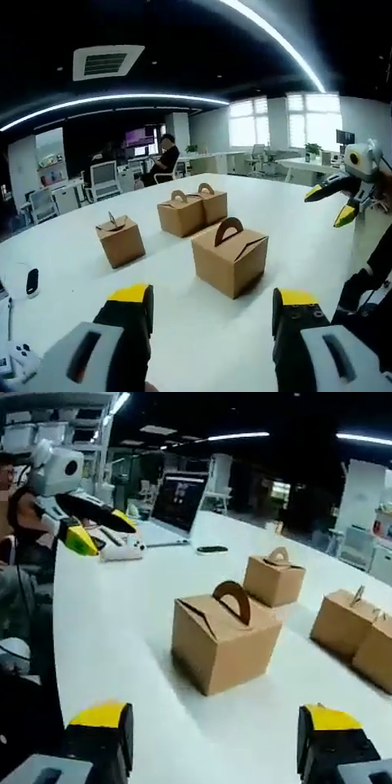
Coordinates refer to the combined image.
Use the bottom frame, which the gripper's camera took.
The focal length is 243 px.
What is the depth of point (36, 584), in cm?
108.8
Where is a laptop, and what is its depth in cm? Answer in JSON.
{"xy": [175, 507], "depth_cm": 90.0}
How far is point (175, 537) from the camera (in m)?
0.86
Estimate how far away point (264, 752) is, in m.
0.20
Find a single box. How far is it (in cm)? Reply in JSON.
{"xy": [275, 577], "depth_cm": 47.5}
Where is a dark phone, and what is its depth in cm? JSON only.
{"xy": [212, 549], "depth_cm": 79.1}
